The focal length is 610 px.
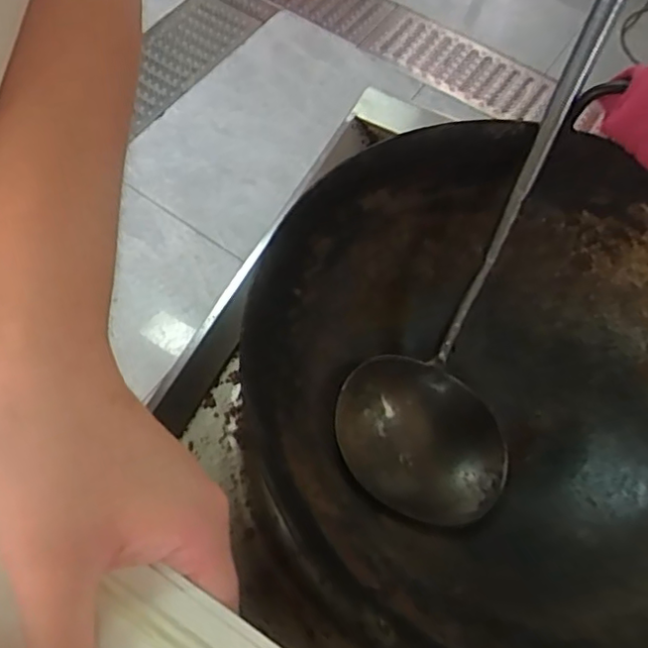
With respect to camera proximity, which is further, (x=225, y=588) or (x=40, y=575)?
(x=225, y=588)

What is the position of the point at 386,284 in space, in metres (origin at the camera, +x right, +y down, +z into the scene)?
(0.051, -0.034, 0.526)

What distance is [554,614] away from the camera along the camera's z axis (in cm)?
41.9

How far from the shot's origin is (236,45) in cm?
182.9

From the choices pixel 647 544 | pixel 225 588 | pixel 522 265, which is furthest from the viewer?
pixel 522 265

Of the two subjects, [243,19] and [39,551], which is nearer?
[39,551]

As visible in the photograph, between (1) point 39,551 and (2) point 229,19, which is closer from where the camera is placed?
(1) point 39,551

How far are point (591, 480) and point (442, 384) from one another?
0.445ft

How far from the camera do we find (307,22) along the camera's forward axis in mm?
1875

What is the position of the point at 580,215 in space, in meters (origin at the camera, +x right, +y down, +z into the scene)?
(0.208, -0.091, 0.536)

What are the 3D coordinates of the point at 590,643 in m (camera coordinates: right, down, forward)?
(0.156, 0.190, 0.399)

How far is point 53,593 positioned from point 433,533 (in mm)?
319

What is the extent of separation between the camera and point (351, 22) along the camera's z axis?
6.252 feet

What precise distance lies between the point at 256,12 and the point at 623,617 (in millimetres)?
1931

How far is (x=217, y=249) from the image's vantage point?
148.3 cm

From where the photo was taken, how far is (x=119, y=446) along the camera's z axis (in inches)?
8.24

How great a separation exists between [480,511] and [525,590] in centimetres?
5.7

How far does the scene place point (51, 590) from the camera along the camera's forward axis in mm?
187

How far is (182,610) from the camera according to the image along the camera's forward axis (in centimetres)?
22.0

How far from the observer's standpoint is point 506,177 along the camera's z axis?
48.9cm

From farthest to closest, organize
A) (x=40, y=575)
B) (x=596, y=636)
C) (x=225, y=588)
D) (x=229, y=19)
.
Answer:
(x=229, y=19) → (x=596, y=636) → (x=225, y=588) → (x=40, y=575)

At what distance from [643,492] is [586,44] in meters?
0.331

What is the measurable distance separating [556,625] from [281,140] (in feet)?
4.722
